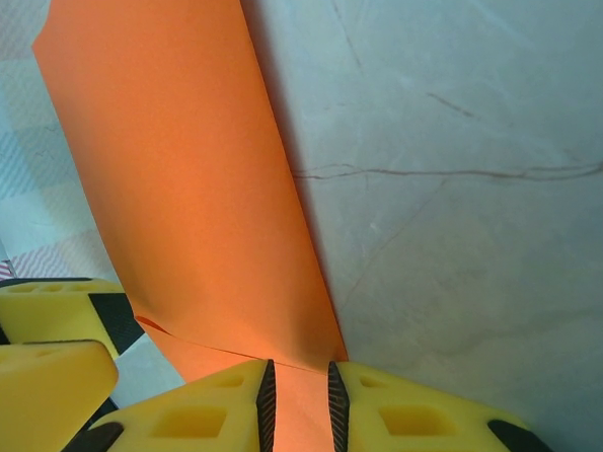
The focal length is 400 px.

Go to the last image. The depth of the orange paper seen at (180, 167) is 4.0 inches.
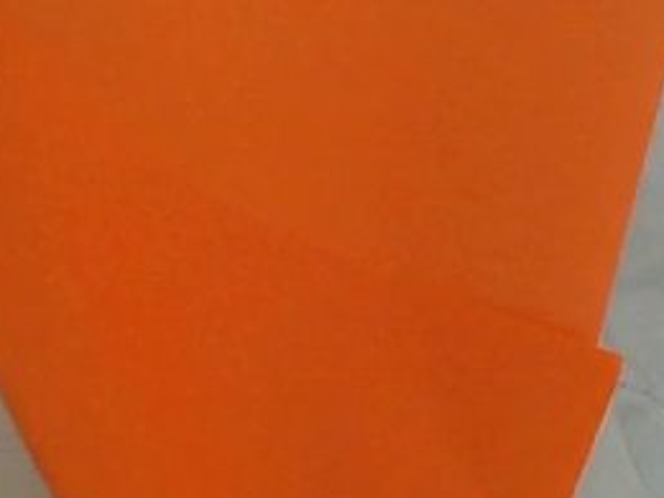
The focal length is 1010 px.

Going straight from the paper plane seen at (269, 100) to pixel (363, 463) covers 1.4 inches.
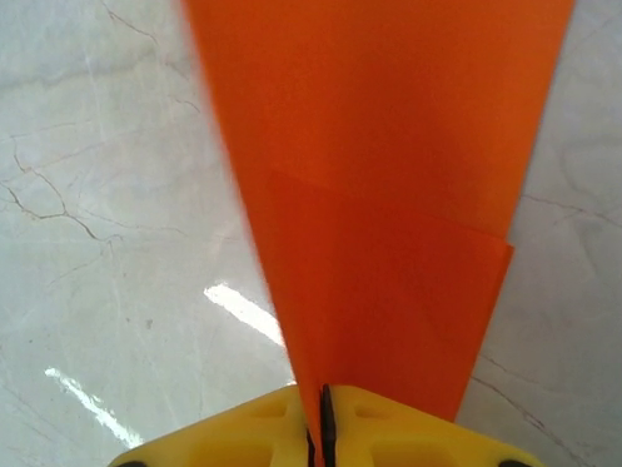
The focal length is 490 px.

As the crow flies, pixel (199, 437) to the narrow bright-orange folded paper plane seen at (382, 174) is 2.2 inches.
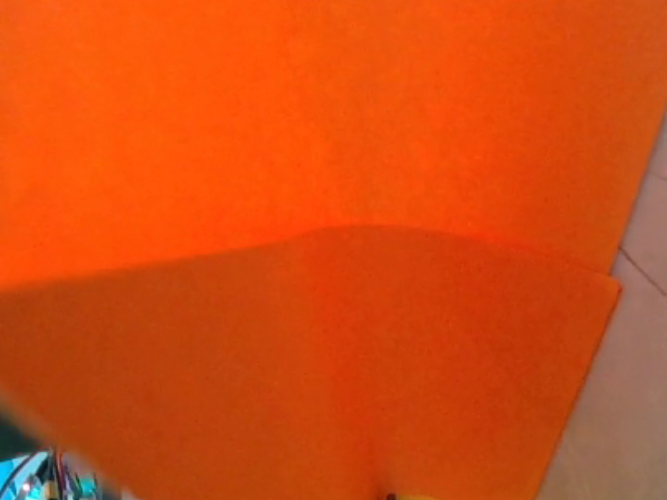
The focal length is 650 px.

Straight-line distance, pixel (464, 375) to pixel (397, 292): 0.6 inches.
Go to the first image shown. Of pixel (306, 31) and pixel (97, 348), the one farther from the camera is pixel (97, 348).
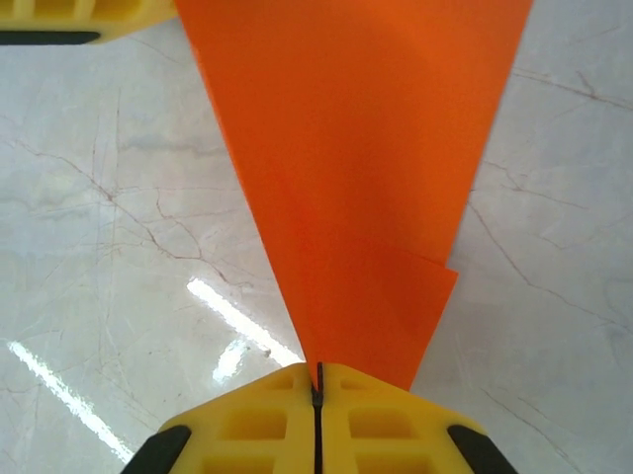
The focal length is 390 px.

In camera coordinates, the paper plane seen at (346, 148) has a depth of 4.5 inches.
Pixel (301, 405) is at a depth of 2.7 inches.
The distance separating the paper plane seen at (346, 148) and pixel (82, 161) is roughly 3.7 inches.
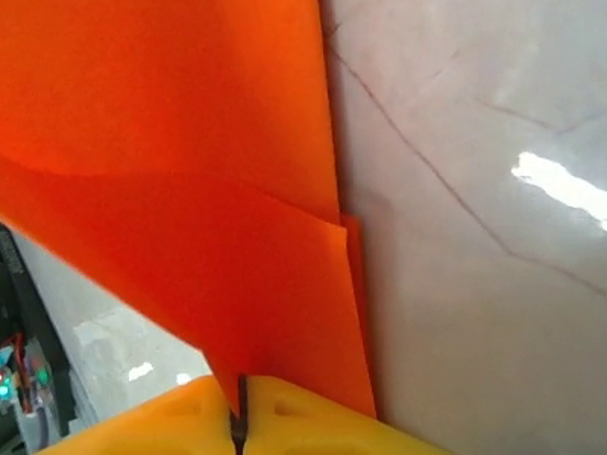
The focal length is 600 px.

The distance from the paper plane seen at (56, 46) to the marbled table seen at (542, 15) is 1.8 inches.
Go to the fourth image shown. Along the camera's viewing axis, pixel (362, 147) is 3.8 inches out.
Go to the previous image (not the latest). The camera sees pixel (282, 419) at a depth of 2.7 inches.
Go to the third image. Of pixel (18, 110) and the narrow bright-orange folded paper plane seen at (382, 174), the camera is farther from pixel (18, 110).
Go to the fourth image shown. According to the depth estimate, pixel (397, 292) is 3.8 inches from the camera.
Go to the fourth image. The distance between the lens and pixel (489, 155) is 3.5 inches.
